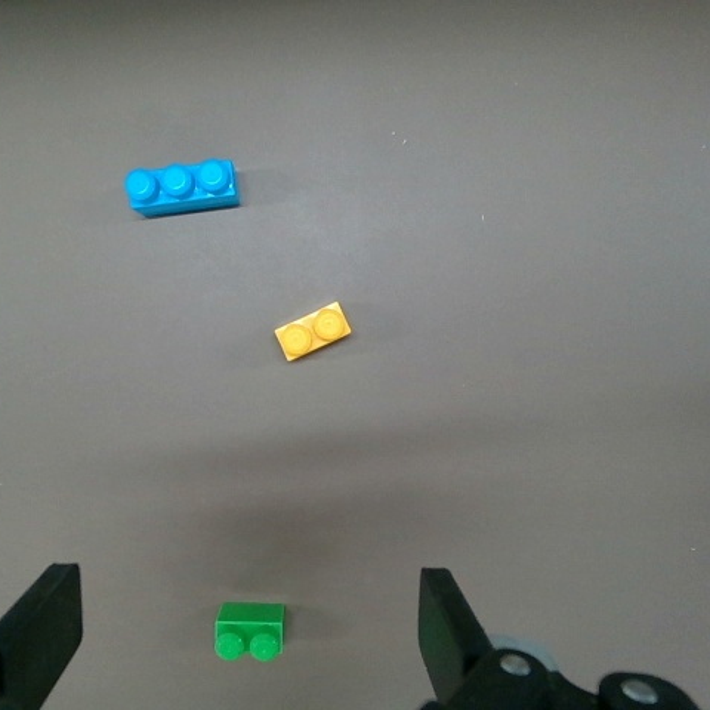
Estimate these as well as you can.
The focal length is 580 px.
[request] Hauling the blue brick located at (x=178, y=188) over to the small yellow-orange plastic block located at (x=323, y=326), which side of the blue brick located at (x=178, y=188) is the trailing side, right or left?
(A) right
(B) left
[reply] B
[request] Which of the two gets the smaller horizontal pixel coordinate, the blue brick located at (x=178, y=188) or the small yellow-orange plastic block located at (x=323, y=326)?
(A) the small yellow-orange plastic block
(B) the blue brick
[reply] B
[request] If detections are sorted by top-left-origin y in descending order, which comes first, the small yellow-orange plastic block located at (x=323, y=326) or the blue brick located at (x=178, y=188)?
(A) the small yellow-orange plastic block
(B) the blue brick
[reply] A
